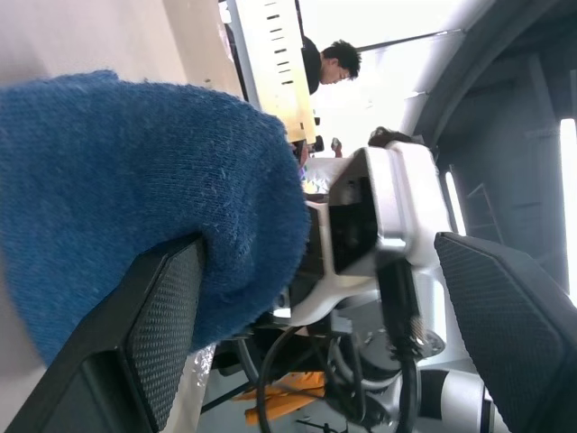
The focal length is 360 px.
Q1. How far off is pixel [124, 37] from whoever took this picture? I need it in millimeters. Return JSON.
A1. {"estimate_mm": 232}

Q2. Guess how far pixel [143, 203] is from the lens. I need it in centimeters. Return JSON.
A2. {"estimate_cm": 9.5}

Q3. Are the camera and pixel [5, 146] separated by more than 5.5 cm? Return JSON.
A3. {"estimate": true}

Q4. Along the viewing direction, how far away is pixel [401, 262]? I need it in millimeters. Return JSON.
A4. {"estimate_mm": 131}

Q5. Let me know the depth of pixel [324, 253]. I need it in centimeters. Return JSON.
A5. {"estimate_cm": 16.9}

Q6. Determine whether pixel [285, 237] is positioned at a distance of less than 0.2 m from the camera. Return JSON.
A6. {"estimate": true}

